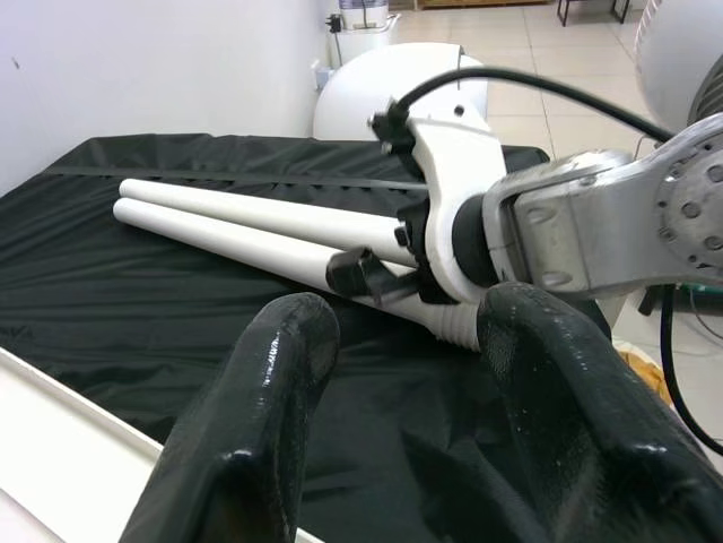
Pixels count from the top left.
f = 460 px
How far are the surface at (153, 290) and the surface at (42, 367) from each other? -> 10.1 centimeters
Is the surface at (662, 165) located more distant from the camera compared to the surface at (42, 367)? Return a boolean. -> false
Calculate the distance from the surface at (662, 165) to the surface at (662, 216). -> 1.8 centimeters
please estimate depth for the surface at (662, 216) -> 16.5 centimeters
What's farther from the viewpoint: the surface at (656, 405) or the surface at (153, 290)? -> the surface at (153, 290)
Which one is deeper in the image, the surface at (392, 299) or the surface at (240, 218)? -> the surface at (240, 218)
